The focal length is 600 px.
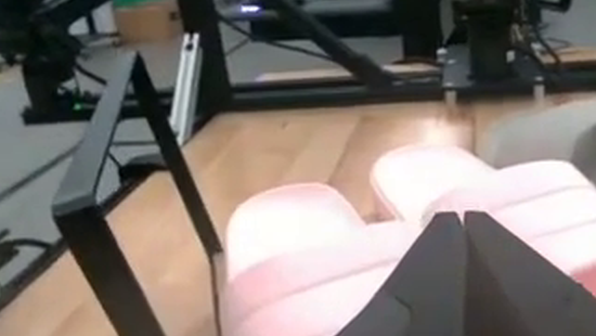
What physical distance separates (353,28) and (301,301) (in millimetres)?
929

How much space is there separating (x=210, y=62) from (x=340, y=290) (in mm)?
607

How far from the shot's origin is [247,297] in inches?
9.76

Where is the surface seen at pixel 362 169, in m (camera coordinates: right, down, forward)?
(0.065, 0.002, 0.592)

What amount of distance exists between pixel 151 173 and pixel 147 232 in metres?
0.143

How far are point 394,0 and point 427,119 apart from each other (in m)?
0.469

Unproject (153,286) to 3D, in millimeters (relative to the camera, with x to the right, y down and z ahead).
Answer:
(-101, 85, 467)

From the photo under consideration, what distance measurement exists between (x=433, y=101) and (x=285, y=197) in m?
0.419

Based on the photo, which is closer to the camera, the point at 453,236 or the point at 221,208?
the point at 453,236

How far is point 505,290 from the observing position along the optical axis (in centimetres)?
7.4

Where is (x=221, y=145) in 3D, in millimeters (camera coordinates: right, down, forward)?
(-84, -26, 718)

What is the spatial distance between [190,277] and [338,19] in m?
0.741

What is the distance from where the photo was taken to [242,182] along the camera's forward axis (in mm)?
608

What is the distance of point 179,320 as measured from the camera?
421 mm

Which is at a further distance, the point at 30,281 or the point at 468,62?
the point at 468,62

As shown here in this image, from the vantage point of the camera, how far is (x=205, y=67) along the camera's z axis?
80.2 centimetres

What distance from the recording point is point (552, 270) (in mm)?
77

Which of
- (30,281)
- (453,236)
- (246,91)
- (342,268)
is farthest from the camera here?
(246,91)

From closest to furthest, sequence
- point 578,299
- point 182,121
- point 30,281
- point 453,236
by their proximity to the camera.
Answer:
point 578,299 → point 453,236 → point 30,281 → point 182,121

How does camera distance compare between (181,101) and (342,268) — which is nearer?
(342,268)

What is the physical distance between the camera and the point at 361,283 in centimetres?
23.9

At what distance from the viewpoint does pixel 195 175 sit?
649 mm

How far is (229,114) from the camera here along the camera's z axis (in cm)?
82.4
